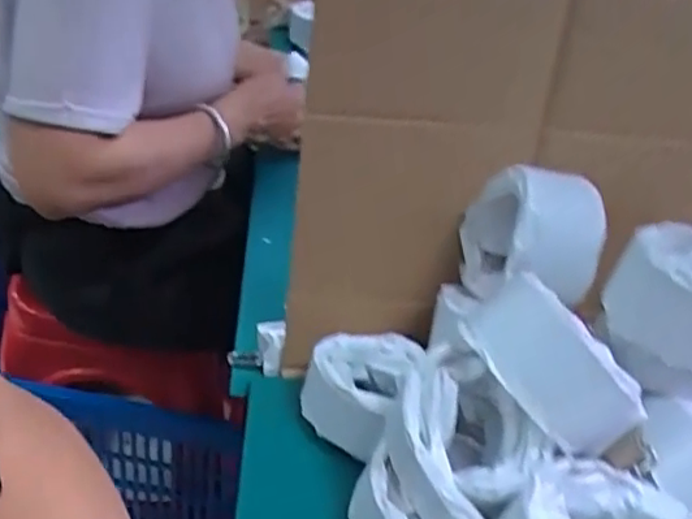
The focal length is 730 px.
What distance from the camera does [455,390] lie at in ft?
1.42

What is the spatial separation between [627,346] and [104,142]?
1.548 feet

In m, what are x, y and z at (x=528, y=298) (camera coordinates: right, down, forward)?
(0.102, 0.023, 0.424)

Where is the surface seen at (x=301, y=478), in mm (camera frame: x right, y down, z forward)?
(-31, 152, 498)

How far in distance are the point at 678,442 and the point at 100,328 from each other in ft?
2.54

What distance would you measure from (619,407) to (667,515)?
60mm

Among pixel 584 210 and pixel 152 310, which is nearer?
pixel 584 210

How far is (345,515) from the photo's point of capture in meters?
0.47

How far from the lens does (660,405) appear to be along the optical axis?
46.7cm

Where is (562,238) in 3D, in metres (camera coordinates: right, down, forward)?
(0.131, -0.012, 0.463)

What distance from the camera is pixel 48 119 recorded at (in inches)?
25.11

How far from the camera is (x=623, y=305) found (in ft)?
1.51

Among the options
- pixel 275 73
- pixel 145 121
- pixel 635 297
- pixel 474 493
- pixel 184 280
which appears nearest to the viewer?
pixel 474 493

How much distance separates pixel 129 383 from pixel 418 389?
2.403ft

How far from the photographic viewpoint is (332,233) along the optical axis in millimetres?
556

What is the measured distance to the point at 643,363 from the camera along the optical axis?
0.46 metres

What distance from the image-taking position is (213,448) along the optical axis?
1018 millimetres

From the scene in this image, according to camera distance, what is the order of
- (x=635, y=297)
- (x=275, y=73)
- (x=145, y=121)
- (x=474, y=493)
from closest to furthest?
(x=474, y=493), (x=635, y=297), (x=145, y=121), (x=275, y=73)

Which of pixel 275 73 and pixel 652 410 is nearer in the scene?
pixel 652 410

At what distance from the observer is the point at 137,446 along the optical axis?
1.00 m

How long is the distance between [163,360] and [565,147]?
0.69 meters

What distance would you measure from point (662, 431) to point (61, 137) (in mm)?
531

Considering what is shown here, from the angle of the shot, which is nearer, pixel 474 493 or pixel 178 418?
pixel 474 493
